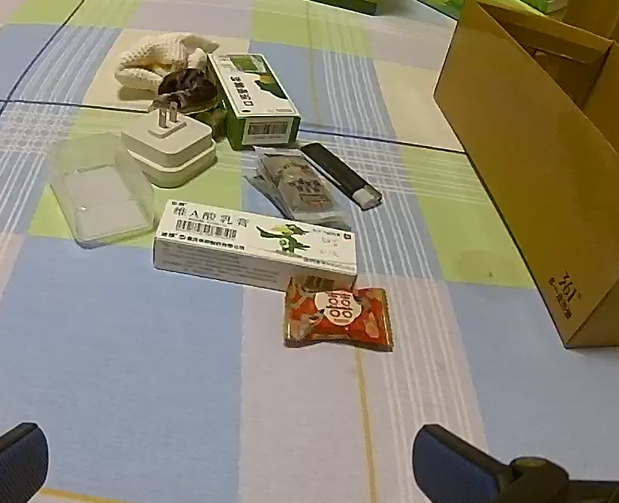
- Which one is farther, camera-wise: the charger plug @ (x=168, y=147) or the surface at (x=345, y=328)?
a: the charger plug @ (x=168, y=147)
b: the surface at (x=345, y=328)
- a: the charger plug @ (x=168, y=147)
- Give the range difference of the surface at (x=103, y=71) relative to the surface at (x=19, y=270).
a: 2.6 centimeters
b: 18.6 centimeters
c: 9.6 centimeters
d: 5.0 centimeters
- b: 18.6 centimeters
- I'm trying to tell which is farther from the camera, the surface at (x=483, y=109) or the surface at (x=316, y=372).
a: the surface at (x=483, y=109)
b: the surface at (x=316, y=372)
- a: the surface at (x=483, y=109)
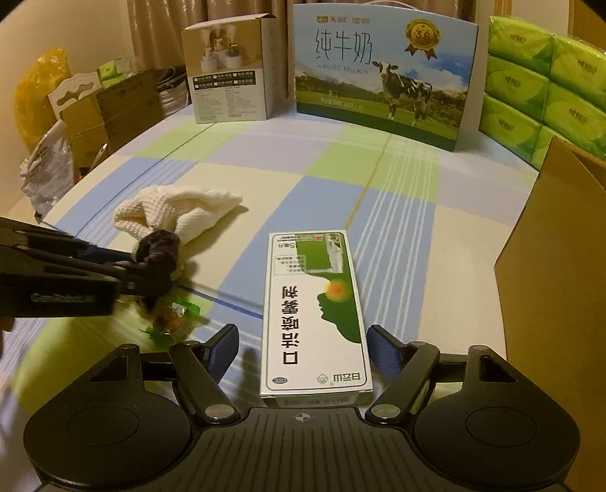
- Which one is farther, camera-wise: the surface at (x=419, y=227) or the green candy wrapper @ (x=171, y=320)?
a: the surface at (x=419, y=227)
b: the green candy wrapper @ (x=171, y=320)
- a: the surface at (x=419, y=227)
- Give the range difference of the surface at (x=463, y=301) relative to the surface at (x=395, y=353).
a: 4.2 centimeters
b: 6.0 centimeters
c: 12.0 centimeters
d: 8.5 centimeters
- d: 8.5 centimeters
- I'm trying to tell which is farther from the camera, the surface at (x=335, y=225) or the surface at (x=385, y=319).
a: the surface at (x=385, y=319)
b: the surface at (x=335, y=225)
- b: the surface at (x=335, y=225)
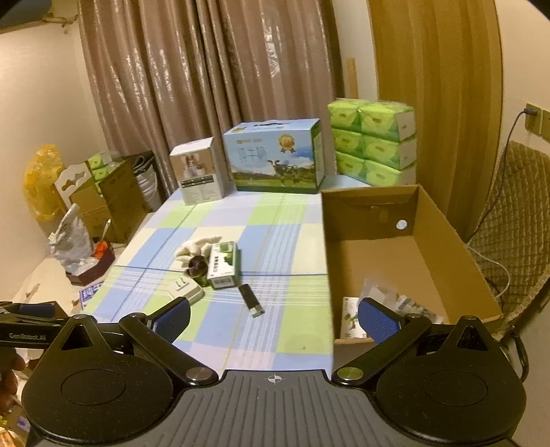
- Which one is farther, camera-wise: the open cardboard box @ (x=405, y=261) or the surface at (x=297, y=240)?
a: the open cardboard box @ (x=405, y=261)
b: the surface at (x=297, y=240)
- b: the surface at (x=297, y=240)
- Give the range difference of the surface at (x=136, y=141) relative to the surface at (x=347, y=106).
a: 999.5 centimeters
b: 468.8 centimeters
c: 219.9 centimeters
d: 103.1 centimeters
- d: 103.1 centimeters
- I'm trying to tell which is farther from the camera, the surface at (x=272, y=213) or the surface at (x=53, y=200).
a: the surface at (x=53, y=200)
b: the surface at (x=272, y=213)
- a: the surface at (x=53, y=200)
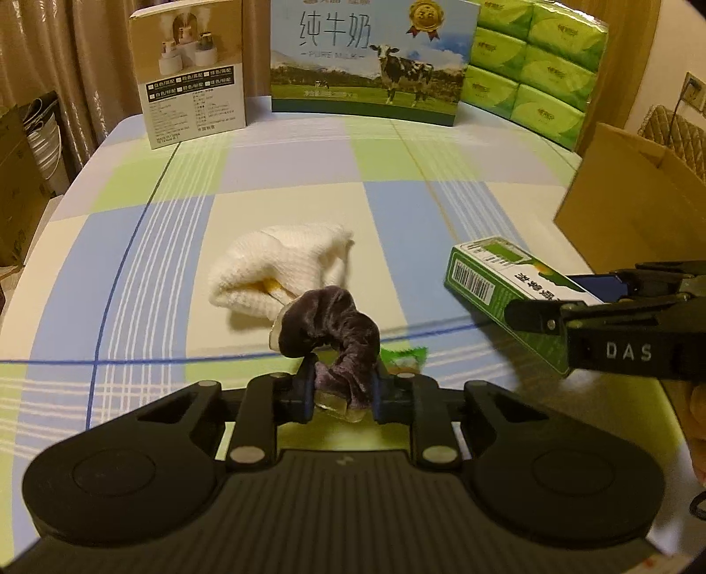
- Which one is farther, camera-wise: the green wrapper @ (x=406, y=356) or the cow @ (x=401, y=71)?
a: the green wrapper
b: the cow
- b: the cow
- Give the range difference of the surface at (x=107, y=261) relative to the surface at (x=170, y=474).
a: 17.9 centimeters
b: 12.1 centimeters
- a: 17.9 centimeters
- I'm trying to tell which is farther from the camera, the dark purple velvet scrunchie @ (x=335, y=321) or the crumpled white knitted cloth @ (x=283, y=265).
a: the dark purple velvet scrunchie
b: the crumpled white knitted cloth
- b: the crumpled white knitted cloth
